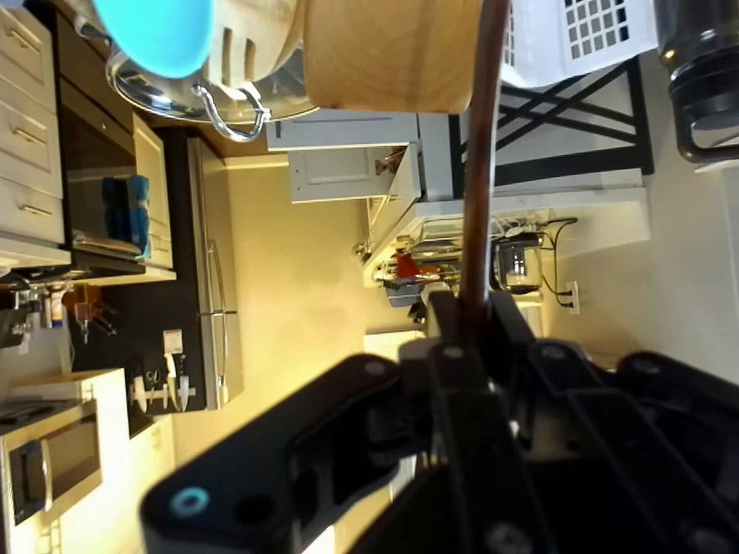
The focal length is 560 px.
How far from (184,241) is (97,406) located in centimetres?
106.0

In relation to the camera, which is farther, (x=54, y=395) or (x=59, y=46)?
(x=54, y=395)

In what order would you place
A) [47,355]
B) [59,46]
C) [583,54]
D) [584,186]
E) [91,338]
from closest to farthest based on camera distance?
1. [583,54]
2. [584,186]
3. [59,46]
4. [47,355]
5. [91,338]

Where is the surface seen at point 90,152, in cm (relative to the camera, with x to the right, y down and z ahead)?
(-112.2, -50.0, 228.5)

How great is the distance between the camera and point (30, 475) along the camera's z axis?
226.9 centimetres

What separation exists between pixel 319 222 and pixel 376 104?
400.7cm

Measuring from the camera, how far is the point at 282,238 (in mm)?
4238

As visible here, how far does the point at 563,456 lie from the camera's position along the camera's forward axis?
98mm

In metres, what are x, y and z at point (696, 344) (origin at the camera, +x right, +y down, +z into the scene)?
(0.842, 0.174, 1.448)

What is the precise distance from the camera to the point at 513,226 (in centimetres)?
178.0

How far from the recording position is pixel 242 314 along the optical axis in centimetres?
419.3

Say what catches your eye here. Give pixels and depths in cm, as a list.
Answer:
- wooden turner [386,61]: 27.3 cm

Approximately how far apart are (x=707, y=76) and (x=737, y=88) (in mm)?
22

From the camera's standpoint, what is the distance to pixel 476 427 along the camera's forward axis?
94 millimetres

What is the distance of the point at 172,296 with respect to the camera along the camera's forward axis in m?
3.437

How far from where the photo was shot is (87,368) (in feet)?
11.209

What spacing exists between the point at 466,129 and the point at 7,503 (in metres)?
2.097
